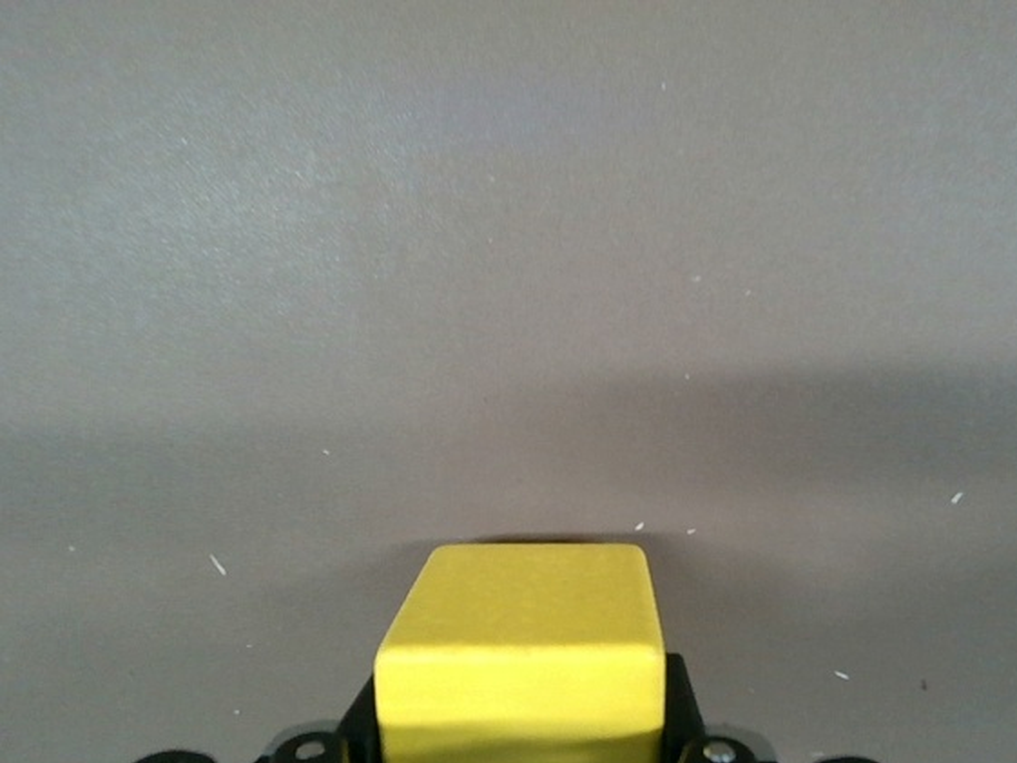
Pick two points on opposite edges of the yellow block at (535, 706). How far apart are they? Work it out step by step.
Actual size ≈ 4.8 cm
Edge pixels: (377, 706), (662, 706)
Apparent size = 662 - 377 = 285 px
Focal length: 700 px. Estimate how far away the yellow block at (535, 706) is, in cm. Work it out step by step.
Depth = focal length × actual size / apparent size = 700 × 4.8 / 285 = 11.8 cm
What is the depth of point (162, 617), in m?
0.19
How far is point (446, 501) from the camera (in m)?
0.18
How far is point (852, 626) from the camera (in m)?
0.18
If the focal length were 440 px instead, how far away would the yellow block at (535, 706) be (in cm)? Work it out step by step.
Depth = focal length × actual size / apparent size = 440 × 4.8 / 285 = 7.4 cm
